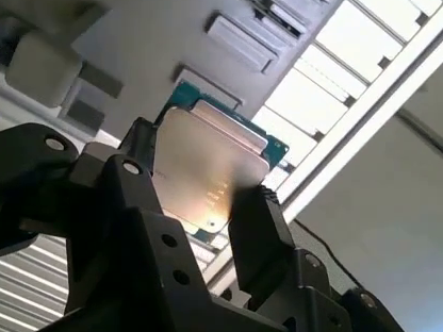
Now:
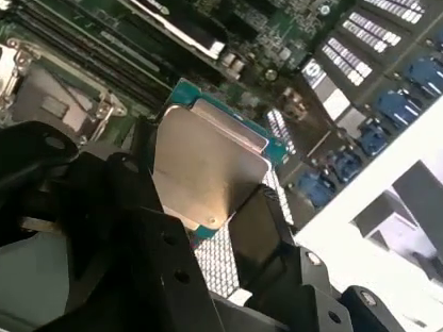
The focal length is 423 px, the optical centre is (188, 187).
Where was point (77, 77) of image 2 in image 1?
out of view
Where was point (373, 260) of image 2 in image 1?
hidden
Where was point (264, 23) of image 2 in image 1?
out of view
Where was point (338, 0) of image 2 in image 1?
out of view
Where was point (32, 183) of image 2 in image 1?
on the gripper
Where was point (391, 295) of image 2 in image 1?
hidden
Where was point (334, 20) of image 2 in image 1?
out of view
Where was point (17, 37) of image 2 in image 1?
out of view
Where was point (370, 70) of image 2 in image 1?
out of view
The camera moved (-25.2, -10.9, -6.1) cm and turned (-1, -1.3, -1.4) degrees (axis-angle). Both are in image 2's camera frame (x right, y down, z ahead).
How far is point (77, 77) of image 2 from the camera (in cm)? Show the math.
In image 1: out of view, so can't triangulate
Depth by eye ≈ 33.1 cm
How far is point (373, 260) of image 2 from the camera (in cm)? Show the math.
In image 1: hidden, so can't triangulate
Depth by eye ≈ 45.7 cm
